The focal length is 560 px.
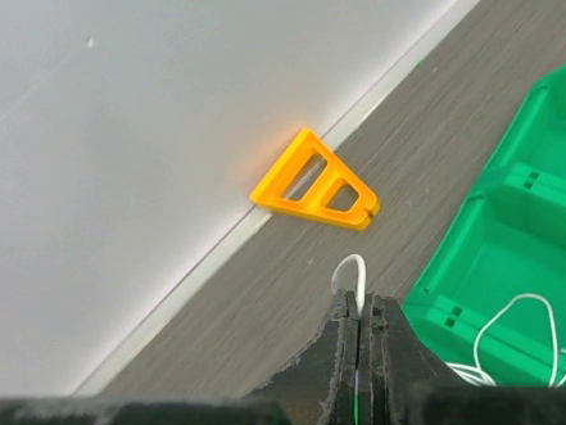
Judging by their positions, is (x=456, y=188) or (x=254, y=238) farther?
(x=254, y=238)

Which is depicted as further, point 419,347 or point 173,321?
point 173,321

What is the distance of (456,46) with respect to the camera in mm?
585

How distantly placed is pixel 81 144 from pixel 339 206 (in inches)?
9.11

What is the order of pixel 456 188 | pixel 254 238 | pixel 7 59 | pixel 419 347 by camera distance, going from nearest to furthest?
pixel 419 347
pixel 7 59
pixel 456 188
pixel 254 238

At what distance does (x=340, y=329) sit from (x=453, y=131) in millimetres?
465

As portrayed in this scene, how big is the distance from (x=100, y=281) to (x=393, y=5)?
0.40 meters

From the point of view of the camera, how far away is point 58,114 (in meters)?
0.44

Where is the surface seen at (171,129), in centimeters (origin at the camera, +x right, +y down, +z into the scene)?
(-9.2, -7.1, 50.1)

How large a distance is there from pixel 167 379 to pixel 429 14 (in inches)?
18.46

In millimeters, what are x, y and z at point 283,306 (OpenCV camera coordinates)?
(2, 89, 528)

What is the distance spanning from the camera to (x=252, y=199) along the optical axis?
0.59m

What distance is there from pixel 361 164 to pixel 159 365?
0.28 metres

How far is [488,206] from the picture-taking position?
0.45 metres

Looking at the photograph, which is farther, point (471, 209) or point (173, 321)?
point (173, 321)

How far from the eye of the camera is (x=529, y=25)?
558mm

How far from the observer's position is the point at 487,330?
1.182 ft

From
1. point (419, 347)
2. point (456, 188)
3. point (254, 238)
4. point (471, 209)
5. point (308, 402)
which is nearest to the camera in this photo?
point (308, 402)

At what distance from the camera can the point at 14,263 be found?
48.3cm

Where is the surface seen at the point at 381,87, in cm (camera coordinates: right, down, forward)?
(10.9, -13.6, 60.1)

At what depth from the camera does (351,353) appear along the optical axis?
98 mm

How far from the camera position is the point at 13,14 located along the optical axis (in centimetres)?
38.8

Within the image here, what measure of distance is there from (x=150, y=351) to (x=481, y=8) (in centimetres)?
50.3
